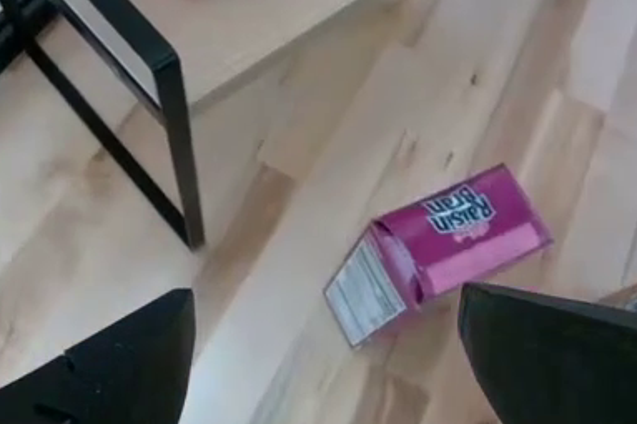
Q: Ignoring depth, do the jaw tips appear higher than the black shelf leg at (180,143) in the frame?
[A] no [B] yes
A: [A]
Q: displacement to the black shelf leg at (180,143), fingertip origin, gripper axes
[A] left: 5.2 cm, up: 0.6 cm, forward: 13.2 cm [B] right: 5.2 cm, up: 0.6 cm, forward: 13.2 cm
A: [A]
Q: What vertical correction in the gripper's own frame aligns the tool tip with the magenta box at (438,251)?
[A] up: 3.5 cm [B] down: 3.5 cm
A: [B]
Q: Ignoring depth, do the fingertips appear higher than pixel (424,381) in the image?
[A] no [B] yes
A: [B]
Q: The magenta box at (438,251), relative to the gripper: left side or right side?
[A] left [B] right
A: [B]
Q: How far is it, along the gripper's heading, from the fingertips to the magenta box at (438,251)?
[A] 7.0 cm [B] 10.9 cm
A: [B]
